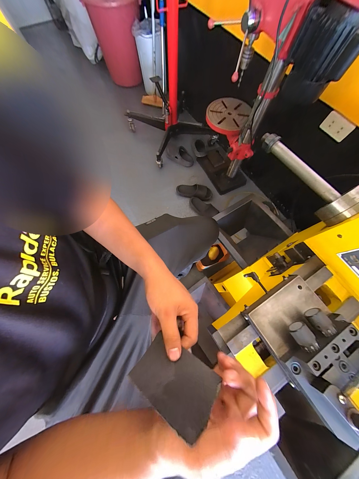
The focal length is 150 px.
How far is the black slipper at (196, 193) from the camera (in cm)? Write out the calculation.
Edge pixels: (176, 187), (212, 195)
Actual size across the view ≈ 28.5 cm
Size in the image = √((212 − 176)² + (195 − 187)²) = 37 px
Depth = focal length × actual size / size in the image = 150 × 28.5 / 37 = 115.5 cm
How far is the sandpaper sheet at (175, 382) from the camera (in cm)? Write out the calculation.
Edge pixels: (136, 364), (208, 421)
Actual size across the view ≈ 12.1 cm
Size in the image = √((208 − 136)² + (421 − 364)²) = 92 px
Depth = focal length × actual size / size in the image = 150 × 12.1 / 92 = 19.7 cm
